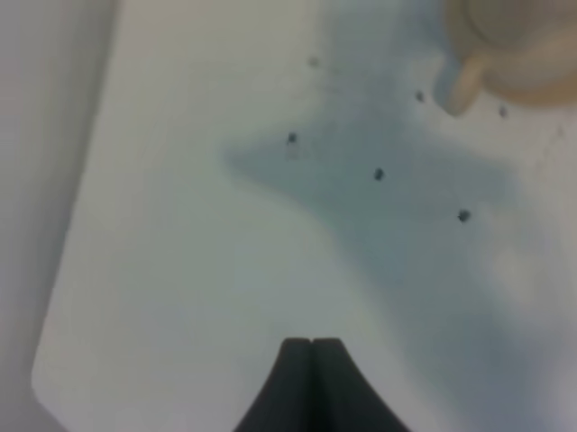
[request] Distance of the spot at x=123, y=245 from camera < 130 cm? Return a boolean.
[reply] true
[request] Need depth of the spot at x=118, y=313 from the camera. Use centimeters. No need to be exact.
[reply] ~54 cm
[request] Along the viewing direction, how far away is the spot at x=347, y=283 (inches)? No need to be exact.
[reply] ~16 in
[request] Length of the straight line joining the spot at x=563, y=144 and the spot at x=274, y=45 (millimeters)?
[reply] ~210 mm
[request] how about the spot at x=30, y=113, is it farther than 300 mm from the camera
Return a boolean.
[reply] true
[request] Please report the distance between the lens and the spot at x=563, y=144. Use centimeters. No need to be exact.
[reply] ~33 cm
